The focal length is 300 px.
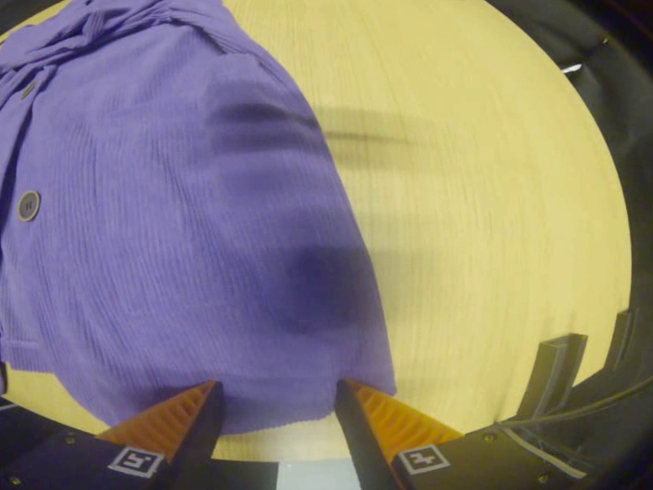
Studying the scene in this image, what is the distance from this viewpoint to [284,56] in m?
0.156

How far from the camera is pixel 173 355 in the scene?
11.5 centimetres

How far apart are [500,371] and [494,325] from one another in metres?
0.039

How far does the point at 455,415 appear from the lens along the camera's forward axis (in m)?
0.140

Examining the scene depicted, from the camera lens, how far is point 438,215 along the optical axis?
0.151 metres

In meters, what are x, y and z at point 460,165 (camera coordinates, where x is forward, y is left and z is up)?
(0.159, -0.084, 0.056)

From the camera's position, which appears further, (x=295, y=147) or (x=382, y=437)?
(x=295, y=147)

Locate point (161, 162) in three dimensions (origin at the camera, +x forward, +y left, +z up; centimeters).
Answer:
(12.3, 8.1, 4.9)

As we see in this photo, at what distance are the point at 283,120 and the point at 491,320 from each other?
171mm

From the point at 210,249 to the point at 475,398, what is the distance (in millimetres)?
187

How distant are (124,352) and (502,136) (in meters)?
0.285

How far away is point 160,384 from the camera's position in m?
0.112

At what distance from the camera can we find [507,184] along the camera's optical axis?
0.542 ft

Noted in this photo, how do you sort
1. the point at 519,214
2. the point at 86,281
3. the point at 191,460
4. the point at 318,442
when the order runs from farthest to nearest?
the point at 519,214
the point at 318,442
the point at 86,281
the point at 191,460

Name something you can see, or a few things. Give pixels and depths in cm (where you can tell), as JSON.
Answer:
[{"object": "table", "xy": [475, 184], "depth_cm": 15.9}, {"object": "dark bracket", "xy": [557, 371]}]

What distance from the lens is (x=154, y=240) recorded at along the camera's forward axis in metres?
0.119

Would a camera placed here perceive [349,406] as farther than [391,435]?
Yes

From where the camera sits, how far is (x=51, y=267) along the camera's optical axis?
0.342ft
